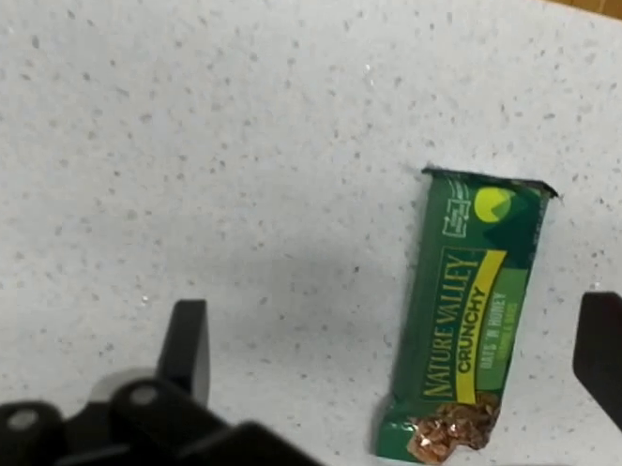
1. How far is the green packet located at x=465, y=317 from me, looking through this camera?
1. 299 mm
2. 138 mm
1
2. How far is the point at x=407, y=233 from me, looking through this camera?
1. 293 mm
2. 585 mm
1
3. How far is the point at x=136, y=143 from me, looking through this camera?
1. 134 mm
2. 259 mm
2
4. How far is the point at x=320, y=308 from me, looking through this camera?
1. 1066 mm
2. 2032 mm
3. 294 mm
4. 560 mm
3
